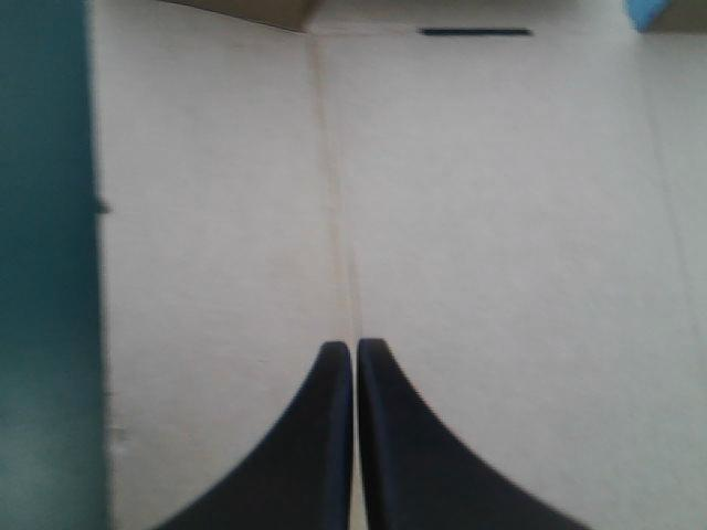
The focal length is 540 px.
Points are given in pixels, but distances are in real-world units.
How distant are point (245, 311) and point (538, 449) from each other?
5.72 inches

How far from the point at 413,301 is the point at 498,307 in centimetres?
4.1

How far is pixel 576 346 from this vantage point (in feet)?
0.850

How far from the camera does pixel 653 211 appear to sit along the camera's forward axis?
0.279 m

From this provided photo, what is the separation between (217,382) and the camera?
0.237m

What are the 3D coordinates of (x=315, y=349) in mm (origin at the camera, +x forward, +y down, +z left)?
(245, 50, 15)

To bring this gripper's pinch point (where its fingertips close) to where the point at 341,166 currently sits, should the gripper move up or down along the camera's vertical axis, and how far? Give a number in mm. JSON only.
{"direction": "up", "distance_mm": 66}

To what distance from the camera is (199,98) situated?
0.843ft

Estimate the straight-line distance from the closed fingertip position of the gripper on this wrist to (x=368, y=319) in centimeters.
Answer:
13.0

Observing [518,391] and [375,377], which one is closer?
[375,377]

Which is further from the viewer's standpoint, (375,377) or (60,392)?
(60,392)

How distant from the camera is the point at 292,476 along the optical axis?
6.9 cm

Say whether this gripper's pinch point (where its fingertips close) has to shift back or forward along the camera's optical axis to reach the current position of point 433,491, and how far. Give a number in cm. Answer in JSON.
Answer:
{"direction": "back", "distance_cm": 5.5}

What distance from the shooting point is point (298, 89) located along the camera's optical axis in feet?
0.865

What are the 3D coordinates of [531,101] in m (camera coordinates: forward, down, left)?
(0.284, -0.071, -0.095)

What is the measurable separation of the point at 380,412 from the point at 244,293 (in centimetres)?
16.8

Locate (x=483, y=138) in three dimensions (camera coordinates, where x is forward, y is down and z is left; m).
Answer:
(0.276, -0.050, -0.067)

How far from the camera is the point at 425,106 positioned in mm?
274

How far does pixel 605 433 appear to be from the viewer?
0.830 feet

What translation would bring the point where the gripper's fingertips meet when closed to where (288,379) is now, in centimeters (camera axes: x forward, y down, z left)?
(12.0, 3.1, 2.8)

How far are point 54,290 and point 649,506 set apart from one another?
0.916ft

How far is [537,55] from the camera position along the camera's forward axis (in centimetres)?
29.1

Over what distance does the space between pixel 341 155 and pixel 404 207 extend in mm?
39

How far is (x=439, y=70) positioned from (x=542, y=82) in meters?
0.056
